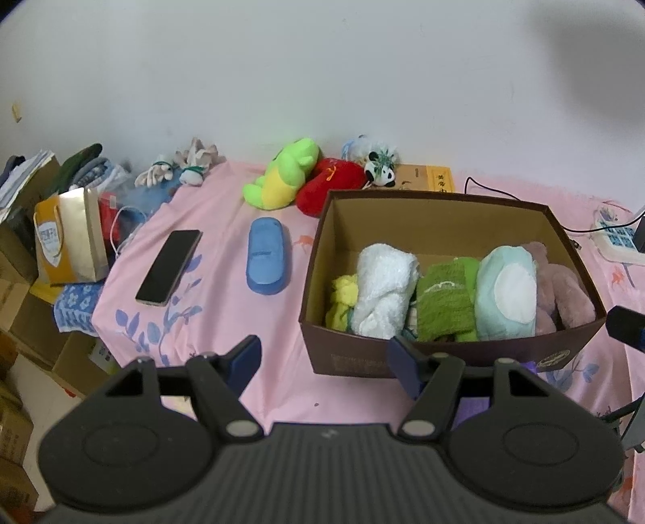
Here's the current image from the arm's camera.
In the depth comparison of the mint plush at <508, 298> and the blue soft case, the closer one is the mint plush.
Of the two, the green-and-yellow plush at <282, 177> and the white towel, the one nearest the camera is the white towel.
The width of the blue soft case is 6 centimetres.
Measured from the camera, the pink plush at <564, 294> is 25 centimetres away.
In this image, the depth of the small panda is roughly 55 centimetres.
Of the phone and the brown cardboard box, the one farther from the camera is the phone.
